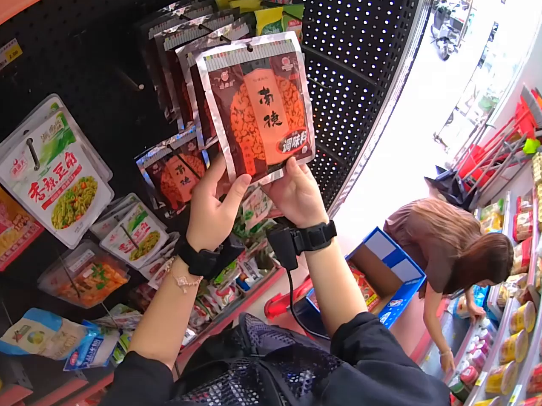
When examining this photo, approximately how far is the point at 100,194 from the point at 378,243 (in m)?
1.219

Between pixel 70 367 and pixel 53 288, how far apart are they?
30.8 centimetres

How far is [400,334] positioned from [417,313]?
0.788ft

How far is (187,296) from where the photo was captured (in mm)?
301

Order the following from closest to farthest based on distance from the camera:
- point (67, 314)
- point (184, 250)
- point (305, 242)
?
point (184, 250) < point (305, 242) < point (67, 314)

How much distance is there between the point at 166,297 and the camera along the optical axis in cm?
28.8

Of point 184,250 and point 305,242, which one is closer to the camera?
point 184,250

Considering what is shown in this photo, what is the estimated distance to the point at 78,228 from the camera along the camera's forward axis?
0.262 meters

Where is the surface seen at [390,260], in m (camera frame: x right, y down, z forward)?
(0.386, 0.184, 0.763)

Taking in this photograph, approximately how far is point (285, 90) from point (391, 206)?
175.2 centimetres

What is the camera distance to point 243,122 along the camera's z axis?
277 mm

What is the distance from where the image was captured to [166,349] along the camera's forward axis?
292 mm

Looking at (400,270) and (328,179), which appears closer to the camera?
(400,270)

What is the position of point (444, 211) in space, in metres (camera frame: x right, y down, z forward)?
(0.784, 0.047, 0.986)

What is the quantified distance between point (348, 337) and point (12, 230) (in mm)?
480

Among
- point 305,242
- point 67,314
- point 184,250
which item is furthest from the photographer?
point 67,314

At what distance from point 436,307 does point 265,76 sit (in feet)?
3.832

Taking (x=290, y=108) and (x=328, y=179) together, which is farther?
(x=328, y=179)

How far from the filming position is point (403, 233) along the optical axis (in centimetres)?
117.0

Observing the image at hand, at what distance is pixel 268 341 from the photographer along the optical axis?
430 mm

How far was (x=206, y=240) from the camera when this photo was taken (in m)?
0.286

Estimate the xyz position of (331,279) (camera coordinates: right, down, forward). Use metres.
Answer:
(0.089, 0.109, 0.360)

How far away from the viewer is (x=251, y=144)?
0.290m
